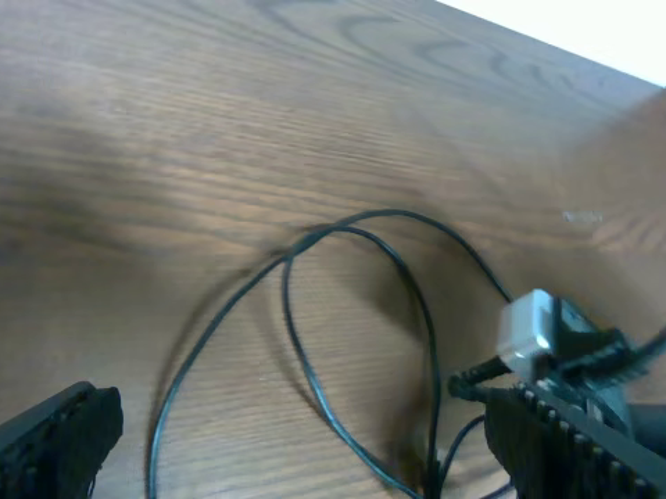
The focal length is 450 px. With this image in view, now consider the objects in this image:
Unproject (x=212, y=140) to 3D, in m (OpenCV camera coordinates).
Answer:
(-0.088, -0.080, 0.325)

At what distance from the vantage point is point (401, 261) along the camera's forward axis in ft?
1.216

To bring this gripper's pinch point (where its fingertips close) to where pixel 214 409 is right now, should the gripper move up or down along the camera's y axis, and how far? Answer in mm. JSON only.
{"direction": "down", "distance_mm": 58}

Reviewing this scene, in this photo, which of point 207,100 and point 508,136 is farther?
point 508,136

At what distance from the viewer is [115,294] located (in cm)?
25.0

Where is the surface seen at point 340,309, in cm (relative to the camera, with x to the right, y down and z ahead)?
(0.5, 4.3, 32.4)

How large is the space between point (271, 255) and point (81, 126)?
0.148 meters

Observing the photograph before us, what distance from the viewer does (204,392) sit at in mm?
255

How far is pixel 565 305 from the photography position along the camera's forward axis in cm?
22.7

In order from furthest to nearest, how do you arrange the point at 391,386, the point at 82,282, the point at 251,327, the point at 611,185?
the point at 611,185, the point at 391,386, the point at 251,327, the point at 82,282

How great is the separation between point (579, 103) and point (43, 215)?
71.6 cm

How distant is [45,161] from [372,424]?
26.5cm

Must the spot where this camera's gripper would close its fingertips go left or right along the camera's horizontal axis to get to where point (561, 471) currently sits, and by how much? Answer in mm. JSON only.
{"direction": "right", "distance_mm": 45}

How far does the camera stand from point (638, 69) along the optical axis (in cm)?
85.1

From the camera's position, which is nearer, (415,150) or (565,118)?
(415,150)

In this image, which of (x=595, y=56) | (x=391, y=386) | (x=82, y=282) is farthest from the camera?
(x=595, y=56)

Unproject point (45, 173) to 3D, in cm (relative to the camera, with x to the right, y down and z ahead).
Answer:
(-17.0, -4.5, 25.5)

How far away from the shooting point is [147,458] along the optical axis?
22.8 cm

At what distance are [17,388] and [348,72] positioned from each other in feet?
1.217

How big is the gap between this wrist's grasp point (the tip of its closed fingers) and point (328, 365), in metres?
0.212

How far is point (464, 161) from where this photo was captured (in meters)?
0.475

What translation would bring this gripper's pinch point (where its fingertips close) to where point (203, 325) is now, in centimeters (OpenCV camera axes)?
(-7.2, 1.2, 17.4)

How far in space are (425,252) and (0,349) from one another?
1.005ft

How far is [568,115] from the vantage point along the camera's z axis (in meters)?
0.649

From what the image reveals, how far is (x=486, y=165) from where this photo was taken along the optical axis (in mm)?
493

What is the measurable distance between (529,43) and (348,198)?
49.4 cm

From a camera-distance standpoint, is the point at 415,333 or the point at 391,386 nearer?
the point at 391,386
